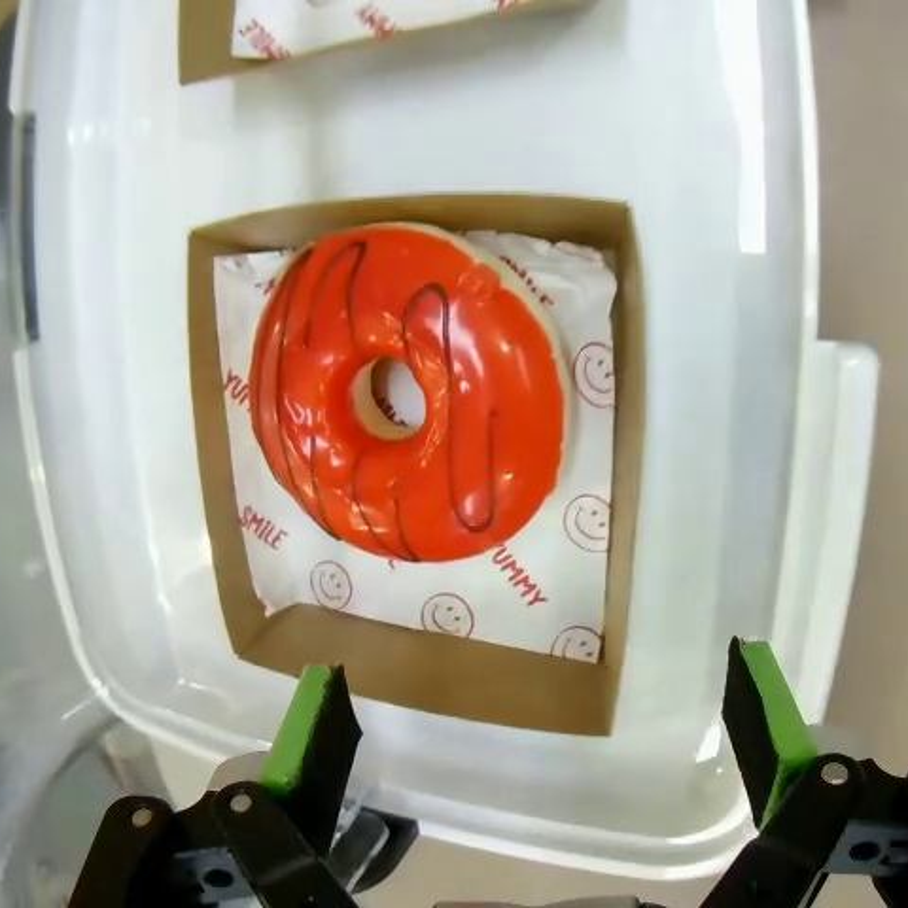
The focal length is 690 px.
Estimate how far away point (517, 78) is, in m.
0.174
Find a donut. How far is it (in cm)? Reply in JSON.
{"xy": [494, 405], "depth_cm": 16.3}
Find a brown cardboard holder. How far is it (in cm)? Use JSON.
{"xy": [430, 678], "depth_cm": 21.1}
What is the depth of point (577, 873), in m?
0.249
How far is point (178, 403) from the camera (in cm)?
24.6
